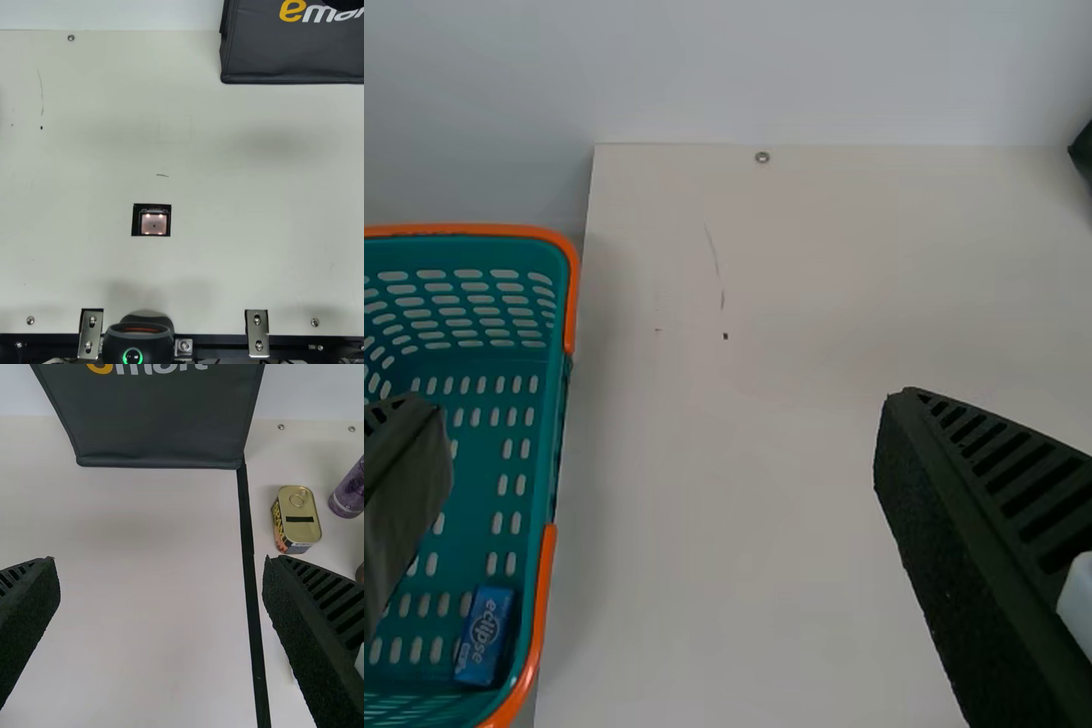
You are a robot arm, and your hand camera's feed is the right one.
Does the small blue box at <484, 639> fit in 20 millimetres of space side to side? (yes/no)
no
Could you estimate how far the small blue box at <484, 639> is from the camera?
Roughly 0.499 metres.
